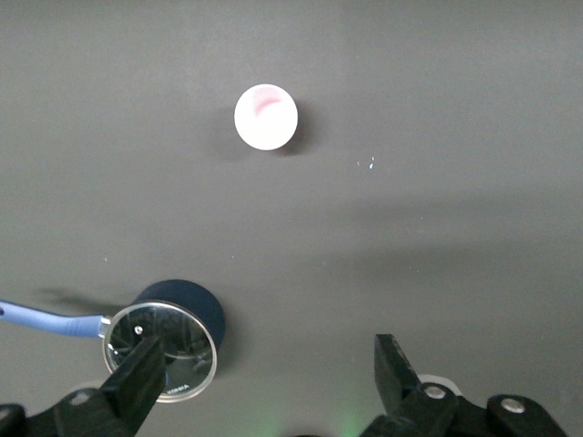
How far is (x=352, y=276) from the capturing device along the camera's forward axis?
57.1 centimetres

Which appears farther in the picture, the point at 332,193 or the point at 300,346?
the point at 300,346

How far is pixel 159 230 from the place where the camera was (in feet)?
1.86

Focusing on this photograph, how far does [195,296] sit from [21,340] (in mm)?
352

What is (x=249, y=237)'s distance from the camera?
562mm

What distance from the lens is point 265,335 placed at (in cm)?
60.7

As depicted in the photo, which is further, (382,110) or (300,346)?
(300,346)

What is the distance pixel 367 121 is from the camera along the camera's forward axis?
0.51 m

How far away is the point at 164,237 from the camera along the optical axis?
569 mm

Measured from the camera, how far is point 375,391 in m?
0.63

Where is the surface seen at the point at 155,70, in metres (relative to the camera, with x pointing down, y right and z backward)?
(-0.206, -0.190, -0.504)

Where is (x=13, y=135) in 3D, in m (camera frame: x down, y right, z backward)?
(-0.124, -0.417, -0.538)

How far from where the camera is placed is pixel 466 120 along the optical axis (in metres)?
0.50

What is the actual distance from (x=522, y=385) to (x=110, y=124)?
0.79m

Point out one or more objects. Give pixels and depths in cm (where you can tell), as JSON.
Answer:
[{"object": "dark blue pot", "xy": [193, 298], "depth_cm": 55.5}, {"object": "glass lid", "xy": [166, 344]}, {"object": "blue handle", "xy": [49, 319], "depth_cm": 52.3}]

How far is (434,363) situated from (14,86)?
783 millimetres

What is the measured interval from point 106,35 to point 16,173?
256mm

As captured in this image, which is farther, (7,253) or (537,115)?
(7,253)
